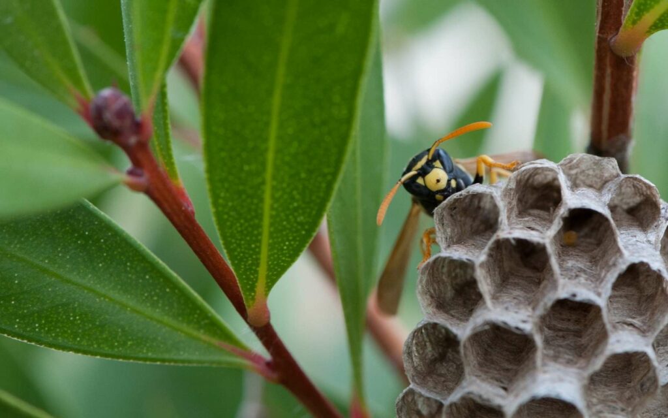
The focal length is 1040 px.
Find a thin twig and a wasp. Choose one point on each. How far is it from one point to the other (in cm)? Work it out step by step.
Thin twig: at (317, 247), depth ≈ 10.3 cm
Wasp: at (425, 198), depth ≈ 8.4 cm
Difference across the image ≈ 1.0 cm
Depth difference = 10.3 − 8.4 = 1.9 cm
Straight-line distance = √(difference across the image² + depth difference²) = √(1.0² + 1.9²) = 2.1 cm
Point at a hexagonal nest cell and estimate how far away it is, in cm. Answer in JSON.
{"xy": [586, 247], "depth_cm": 7.9}
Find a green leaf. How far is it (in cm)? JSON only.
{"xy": [359, 216], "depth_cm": 8.0}
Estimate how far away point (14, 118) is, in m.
0.057
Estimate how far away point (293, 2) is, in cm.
5.6
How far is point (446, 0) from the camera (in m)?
0.129
